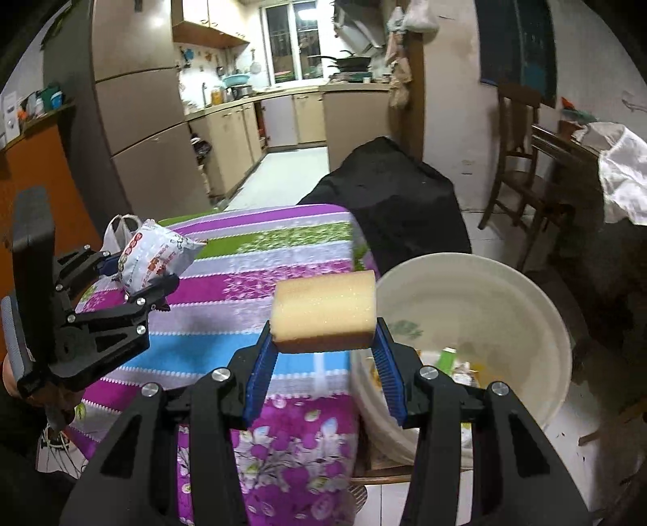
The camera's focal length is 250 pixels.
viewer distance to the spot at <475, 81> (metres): 0.888
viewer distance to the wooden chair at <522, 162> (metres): 1.140
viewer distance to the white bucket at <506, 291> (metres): 0.257
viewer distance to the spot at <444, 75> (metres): 0.901
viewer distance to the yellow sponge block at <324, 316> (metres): 0.105
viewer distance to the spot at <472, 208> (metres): 1.435
